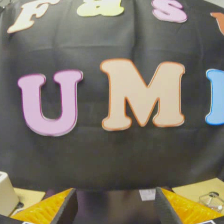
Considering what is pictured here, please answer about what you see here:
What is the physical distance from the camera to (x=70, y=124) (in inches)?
24.14

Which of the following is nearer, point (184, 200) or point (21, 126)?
point (184, 200)

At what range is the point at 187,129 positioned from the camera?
63.8 centimetres

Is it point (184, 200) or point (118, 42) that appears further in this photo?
point (118, 42)

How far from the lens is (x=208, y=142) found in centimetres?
64.6

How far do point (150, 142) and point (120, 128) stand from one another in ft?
0.49

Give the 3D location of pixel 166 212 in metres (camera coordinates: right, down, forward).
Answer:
(0.042, 0.088, 0.090)

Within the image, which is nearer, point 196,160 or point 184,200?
point 184,200

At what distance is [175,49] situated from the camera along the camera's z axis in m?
0.63

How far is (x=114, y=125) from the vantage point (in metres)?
0.62

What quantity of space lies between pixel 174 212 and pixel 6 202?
0.57 m

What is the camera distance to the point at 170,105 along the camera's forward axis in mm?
627

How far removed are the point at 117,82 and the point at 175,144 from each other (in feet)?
1.30

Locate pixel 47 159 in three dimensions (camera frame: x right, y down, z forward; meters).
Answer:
(-0.289, 0.234, 0.616)

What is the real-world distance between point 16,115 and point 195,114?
0.81 m

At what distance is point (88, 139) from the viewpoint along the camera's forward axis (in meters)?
0.62

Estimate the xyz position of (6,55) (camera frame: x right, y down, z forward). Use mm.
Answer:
(-528, -346, 598)

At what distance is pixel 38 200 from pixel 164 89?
2.614 ft

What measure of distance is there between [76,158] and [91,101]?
0.29 m

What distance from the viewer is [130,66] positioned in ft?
2.00

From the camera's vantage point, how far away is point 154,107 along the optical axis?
627 millimetres
